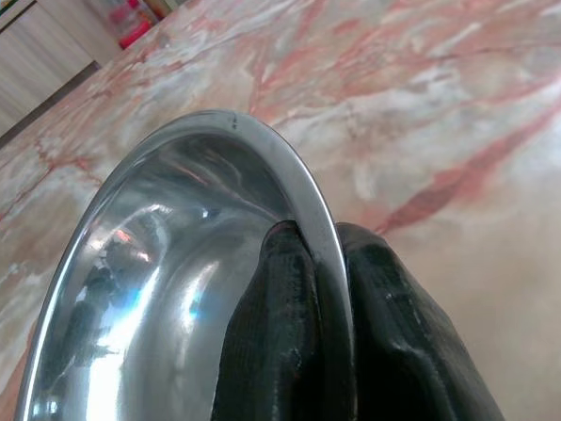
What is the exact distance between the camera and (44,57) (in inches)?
34.08

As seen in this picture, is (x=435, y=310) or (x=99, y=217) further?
(x=99, y=217)

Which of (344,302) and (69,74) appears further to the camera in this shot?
(69,74)

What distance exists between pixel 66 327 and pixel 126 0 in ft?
3.370

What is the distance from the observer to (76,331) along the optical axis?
171 mm

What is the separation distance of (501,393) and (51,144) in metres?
0.682

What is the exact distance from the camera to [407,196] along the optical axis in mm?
183

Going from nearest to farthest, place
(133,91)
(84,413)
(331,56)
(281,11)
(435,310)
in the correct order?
(435,310), (84,413), (331,56), (281,11), (133,91)

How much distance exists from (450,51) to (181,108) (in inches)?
10.84

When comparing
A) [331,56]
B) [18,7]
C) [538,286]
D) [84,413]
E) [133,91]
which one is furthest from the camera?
[18,7]

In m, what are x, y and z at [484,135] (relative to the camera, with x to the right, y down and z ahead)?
(0.098, -0.036, 0.183)

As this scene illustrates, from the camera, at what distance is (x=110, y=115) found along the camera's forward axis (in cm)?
53.5

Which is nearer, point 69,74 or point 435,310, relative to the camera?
point 435,310

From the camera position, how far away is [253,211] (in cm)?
15.0

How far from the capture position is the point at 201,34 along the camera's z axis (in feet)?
1.800

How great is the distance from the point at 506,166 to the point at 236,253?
12.3 centimetres

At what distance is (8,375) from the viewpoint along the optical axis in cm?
26.8

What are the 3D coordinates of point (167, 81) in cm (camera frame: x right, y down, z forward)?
(-14.8, -16.8, 49.4)

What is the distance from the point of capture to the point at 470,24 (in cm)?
24.1

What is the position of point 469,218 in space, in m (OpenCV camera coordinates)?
(0.079, 0.004, 0.160)

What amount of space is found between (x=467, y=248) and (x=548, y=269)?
0.028 meters

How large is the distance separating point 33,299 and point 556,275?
0.359 meters

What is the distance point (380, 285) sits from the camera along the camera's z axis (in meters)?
0.065
